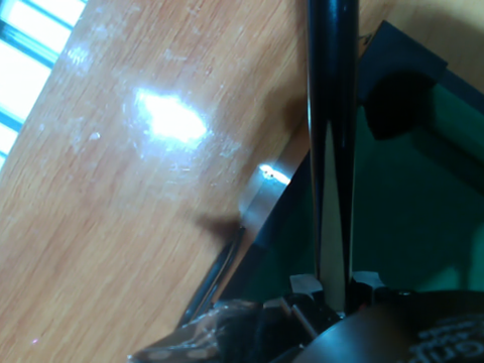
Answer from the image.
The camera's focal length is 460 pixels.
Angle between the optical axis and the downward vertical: 8 deg
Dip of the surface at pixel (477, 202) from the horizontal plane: 7 deg
